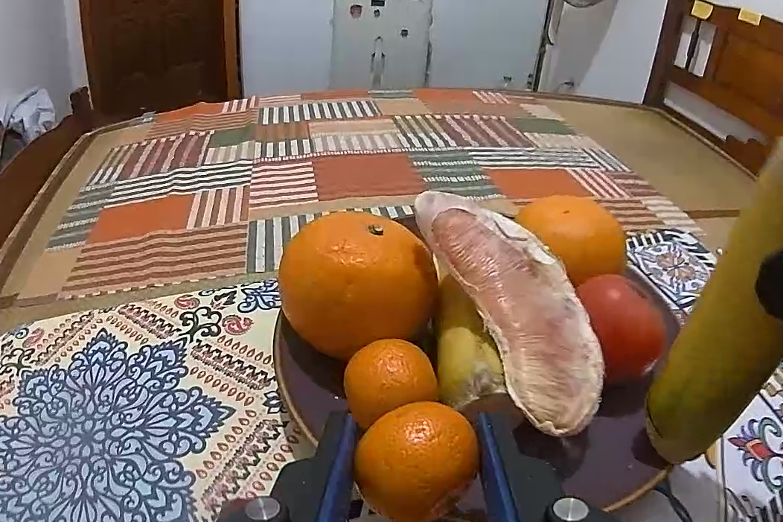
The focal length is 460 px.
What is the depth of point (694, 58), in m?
1.218
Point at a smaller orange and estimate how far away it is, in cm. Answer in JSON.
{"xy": [391, 382], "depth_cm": 15.2}
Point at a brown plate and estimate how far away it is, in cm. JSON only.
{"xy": [612, 468], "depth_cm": 15.7}
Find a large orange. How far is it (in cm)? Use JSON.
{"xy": [356, 281], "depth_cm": 16.8}
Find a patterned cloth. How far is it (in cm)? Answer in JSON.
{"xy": [99, 423], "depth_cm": 17.2}
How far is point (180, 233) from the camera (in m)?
0.605
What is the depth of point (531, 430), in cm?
17.6
